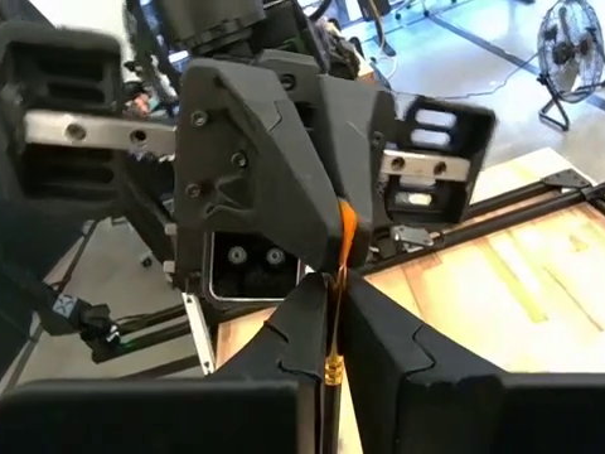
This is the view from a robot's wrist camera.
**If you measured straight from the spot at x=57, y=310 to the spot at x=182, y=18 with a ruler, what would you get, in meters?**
~0.701 m

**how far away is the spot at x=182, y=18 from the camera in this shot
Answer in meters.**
Depth: 0.203 m.

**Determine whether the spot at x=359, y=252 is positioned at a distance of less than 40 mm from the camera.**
No

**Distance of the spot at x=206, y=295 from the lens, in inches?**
7.2 in, roughly.

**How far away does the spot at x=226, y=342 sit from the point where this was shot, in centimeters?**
Maybe 77.5 cm.

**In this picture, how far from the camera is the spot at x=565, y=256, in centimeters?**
Maybe 65.8 cm.

